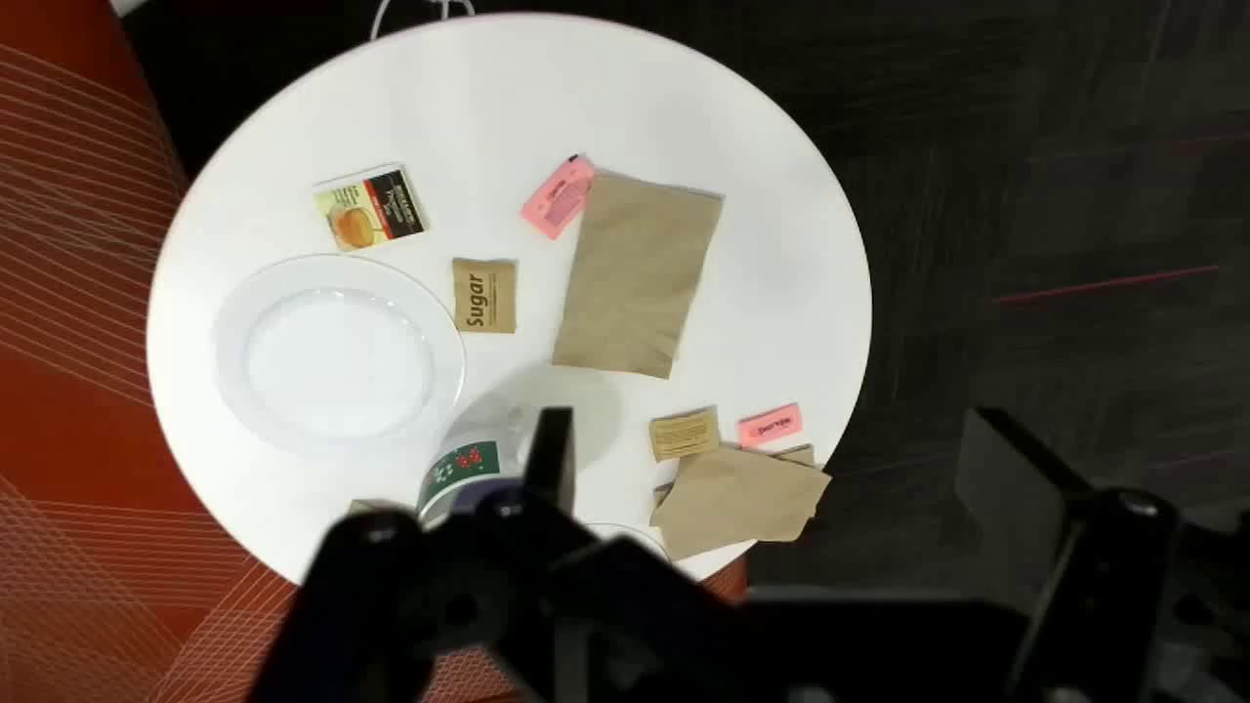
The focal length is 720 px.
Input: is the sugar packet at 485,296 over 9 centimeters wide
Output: no
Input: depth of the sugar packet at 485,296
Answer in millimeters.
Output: I'd say 562 millimeters.
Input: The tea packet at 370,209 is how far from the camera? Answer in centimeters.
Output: Its depth is about 51 centimeters.
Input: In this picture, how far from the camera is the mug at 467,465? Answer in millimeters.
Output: Around 562 millimeters.
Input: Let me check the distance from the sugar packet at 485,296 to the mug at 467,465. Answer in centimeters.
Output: It comes to 13 centimeters.
